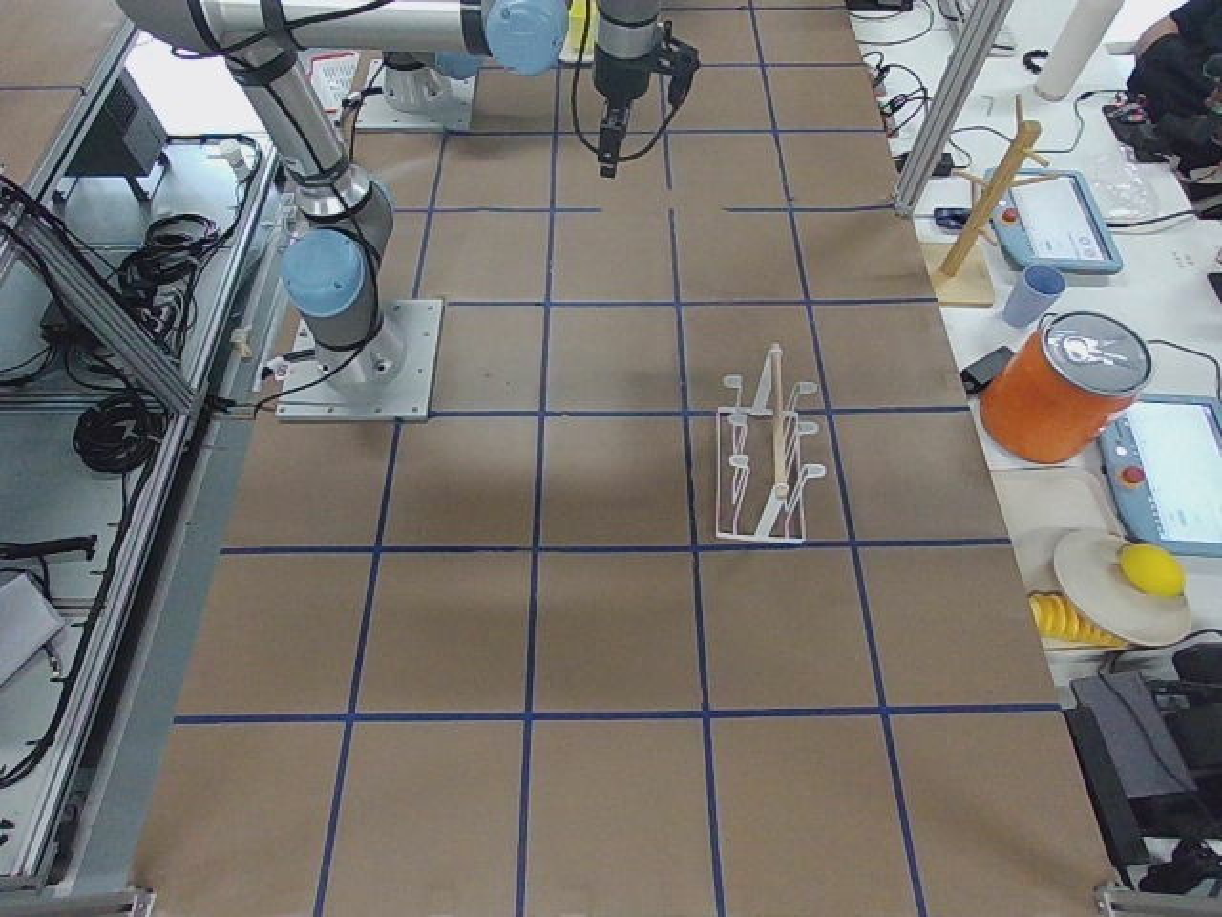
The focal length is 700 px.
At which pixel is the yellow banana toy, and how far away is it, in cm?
(1056, 616), 104.2 cm
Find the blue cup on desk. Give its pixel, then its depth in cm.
(1037, 289), 130.2 cm
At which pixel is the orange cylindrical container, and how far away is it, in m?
(1077, 371), 1.057 m
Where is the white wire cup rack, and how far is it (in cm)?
(758, 469), 111.8 cm
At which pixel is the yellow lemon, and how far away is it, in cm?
(1148, 568), 104.1 cm
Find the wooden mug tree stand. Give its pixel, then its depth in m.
(988, 195), 1.255 m
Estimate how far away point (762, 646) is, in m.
0.987
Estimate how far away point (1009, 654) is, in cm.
97.8
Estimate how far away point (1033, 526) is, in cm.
115.2
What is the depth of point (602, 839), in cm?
87.1
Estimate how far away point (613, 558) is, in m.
1.055
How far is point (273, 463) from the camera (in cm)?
113.5
